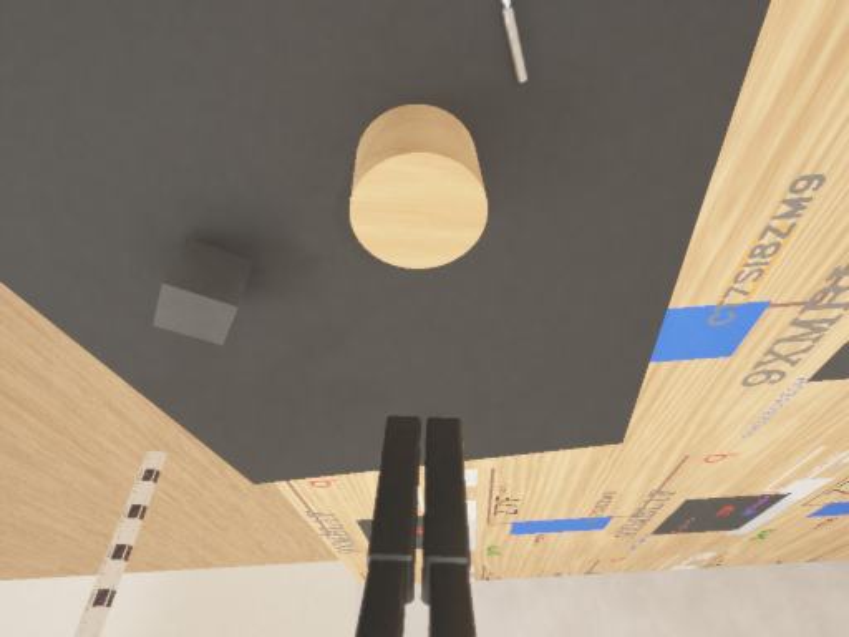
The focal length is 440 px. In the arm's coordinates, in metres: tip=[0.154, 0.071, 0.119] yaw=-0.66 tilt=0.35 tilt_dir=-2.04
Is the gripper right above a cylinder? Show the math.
Cylinder: at (417, 188)
Going straight down, the gripper lands at: (415, 207)
Offset right in the image ≈ 0.000 m
Offset up in the image ≈ 0.008 m
Image right, in the arm's axes = (cos(yaw), sin(yaw)) = (cos(-0.66), sin(-0.66)) = (0.790, -0.613)
Image up, in the arm's axes = (-sin(yaw), cos(yaw)) = (0.613, 0.790)
Move = offset right × image right + offset up × image up = 0.000 × (0.790, -0.613) + 0.008 × (0.613, 0.790) = (0.005, 0.006) m
New position = tip + move = (0.154, 0.071) + (0.005, 0.006) = (0.159, 0.077) m
Distance to move = √(0.005² + 0.006²) = 0.008 m
Lined up (within 0.02 m)? 0.008 < 0.02, so yes
